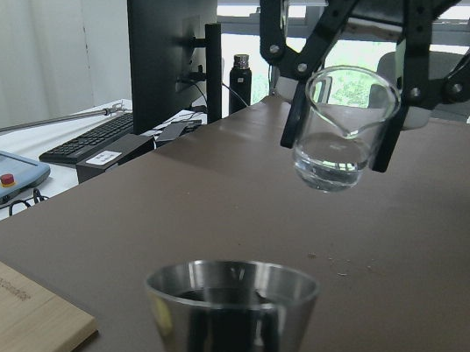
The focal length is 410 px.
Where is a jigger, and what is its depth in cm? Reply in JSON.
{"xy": [231, 319], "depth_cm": 9.0}
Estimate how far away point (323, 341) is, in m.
0.411
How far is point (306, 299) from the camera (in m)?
0.098
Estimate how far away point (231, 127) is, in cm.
102.4
